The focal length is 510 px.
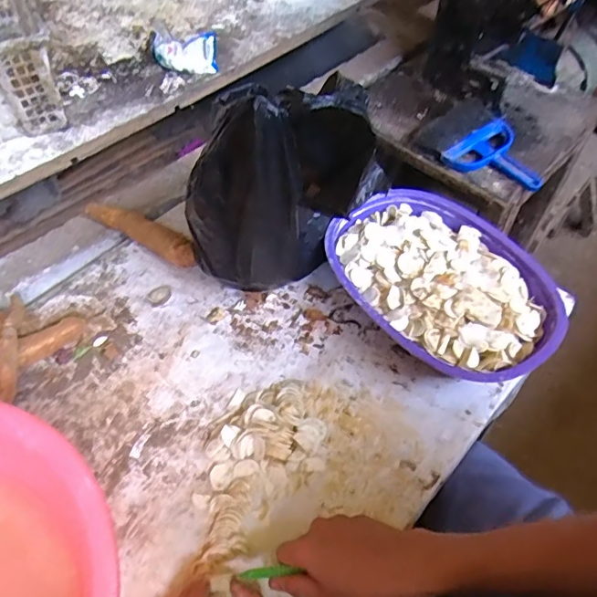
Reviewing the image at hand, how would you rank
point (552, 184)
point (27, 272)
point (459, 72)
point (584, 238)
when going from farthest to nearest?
point (584, 238)
point (552, 184)
point (459, 72)
point (27, 272)

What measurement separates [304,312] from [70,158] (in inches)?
19.50

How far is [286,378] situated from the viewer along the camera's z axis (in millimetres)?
627

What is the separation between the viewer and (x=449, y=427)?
582 mm

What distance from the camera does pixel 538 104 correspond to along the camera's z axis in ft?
2.982

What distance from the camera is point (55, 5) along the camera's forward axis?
1.142 meters

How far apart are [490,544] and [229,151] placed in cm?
40.8

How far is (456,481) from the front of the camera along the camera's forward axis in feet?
1.998

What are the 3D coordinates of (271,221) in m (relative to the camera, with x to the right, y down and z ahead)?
(-0.029, -0.082, 0.544)

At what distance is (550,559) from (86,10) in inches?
50.93

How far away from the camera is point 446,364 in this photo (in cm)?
55.6

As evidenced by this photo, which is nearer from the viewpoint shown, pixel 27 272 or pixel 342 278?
pixel 342 278

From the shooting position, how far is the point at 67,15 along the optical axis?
1114 mm

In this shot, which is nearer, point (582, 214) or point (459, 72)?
point (459, 72)

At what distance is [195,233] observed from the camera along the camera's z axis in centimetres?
61.1

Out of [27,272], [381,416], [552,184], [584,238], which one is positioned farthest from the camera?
[584,238]

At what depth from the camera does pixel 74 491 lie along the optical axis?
44.0 centimetres

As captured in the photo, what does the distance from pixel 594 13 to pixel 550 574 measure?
1.160m

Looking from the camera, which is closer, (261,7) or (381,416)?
(381,416)

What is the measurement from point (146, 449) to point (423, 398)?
0.324 metres

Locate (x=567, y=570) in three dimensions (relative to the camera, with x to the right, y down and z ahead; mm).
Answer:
(188, 190, 357)

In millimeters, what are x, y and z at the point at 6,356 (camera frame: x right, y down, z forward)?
(-343, 68, 600)

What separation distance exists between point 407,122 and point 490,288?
0.429m
